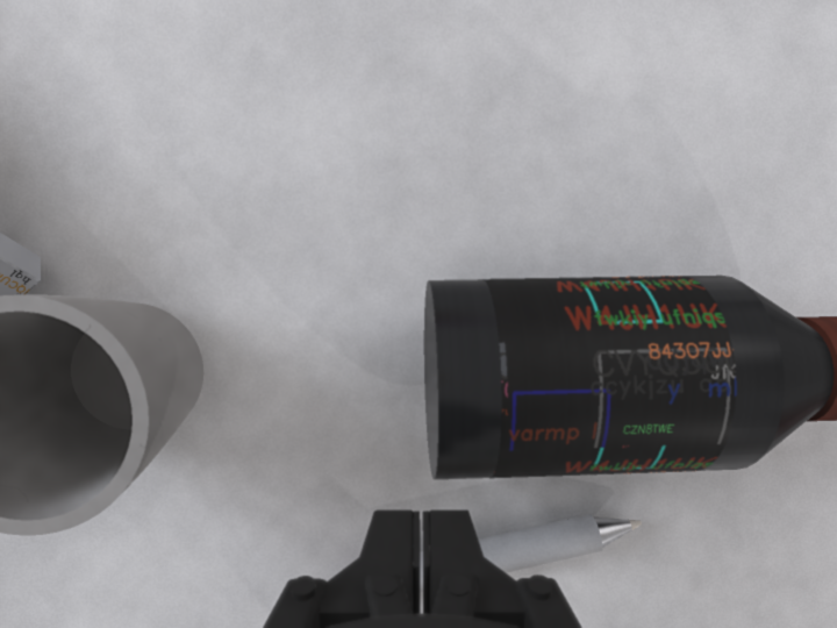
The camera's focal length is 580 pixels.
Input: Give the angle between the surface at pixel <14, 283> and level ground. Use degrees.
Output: Approximately 39 deg.
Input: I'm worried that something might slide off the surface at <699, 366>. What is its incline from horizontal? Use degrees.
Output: Approximately 15 deg.
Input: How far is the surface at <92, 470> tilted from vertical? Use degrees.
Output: Approximately 6 deg.
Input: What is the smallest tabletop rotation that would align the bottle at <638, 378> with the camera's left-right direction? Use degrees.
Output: Approximately 1 deg.
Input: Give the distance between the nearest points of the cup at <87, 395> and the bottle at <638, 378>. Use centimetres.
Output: Approximately 6.5 cm.
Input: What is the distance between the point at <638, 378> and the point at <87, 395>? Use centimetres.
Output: Approximately 16.3 cm.
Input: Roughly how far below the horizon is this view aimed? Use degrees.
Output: Approximately 84 deg.
